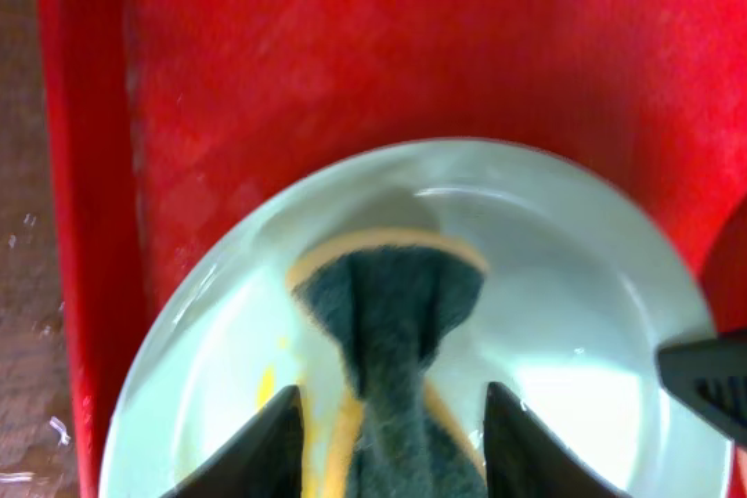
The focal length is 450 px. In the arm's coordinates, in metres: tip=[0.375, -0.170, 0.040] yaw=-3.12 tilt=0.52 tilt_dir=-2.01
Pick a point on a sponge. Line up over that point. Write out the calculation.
Sponge: at (389, 311)
Where the gripper would land: (370, 380)
Error right in the image ≈ 0.005 m
Error up in the image ≈ 0.018 m
Image right, in the arm's axes = (cos(yaw), sin(yaw)) = (cos(-3.12), sin(-3.12)) = (-1.000, -0.022)
Image up, in the arm's axes = (-sin(yaw), cos(yaw)) = (0.022, -1.000)
Move = error right × image right + error up × image up = 0.005 × (-1.000, -0.022) + 0.018 × (0.022, -1.000) = (-0.005, -0.018) m
Goal = tip + move = (0.375, -0.170) + (-0.005, -0.018) = (0.370, -0.188) m
Length of the move = √((-0.005)² + (-0.018)²) = 0.019 m
Lined up to begin with (within 0.02 m)? 0.019 < 0.02, so yes
